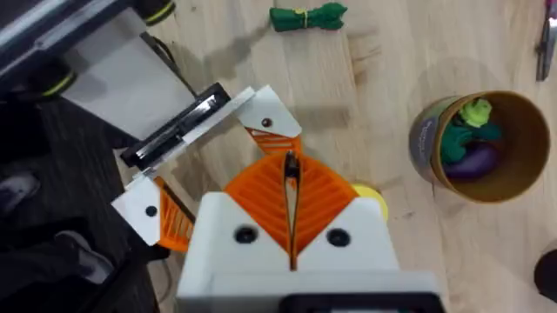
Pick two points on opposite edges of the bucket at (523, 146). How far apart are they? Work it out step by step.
Actual size ≈ 14.0 cm
Opposite edges: (479, 93), (479, 202)
Apparent size = 202 − 93 = 109 px
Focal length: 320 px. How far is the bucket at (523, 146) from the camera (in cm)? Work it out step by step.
Depth = focal length × actual size / apparent size = 320 × 14.0 / 109 = 41.1 cm
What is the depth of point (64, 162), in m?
1.28
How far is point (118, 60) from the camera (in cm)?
19.2
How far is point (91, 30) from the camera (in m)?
0.15
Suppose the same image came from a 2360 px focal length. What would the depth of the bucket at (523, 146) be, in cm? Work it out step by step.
Depth = focal length × actual size / apparent size = 2360 × 14.0 / 109 = 303.1 cm
